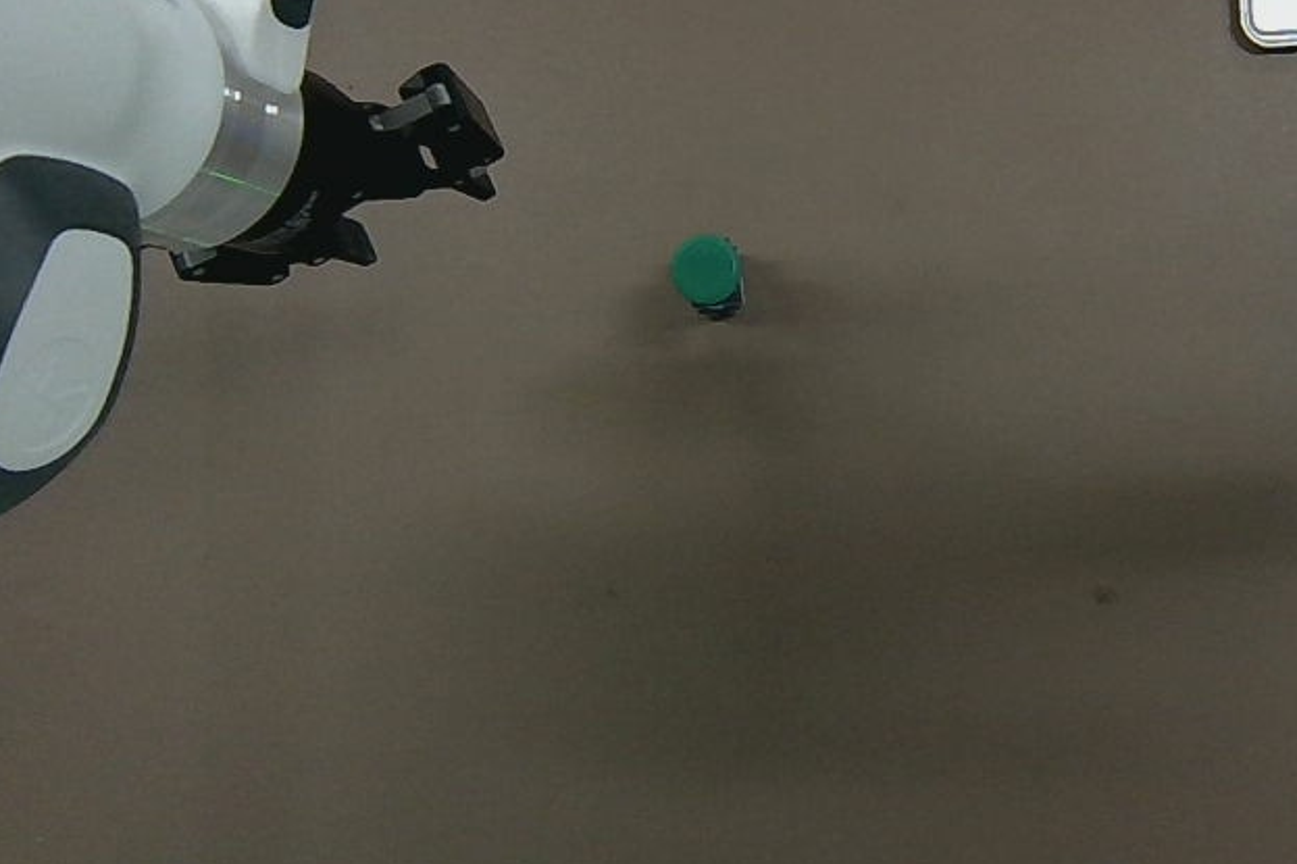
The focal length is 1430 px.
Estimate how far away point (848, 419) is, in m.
0.843
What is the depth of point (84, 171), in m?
0.392
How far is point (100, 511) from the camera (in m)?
0.837
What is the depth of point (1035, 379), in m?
0.846
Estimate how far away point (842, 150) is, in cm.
85.7
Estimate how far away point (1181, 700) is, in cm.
83.7
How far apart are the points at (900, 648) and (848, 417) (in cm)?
13.9
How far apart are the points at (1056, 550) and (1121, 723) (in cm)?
10.7
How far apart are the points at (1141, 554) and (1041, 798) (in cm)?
15.2
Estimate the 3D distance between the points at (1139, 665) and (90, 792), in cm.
60.8
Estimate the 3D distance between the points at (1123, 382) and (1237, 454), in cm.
7.9
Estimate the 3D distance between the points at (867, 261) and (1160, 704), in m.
0.312
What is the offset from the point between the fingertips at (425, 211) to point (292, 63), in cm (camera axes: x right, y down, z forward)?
1.3, -4.1, -19.4
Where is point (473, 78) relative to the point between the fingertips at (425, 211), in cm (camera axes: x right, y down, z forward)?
-2.6, -8.9, 18.6
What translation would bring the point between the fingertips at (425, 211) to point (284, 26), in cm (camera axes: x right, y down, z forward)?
1.5, -5.2, -20.6
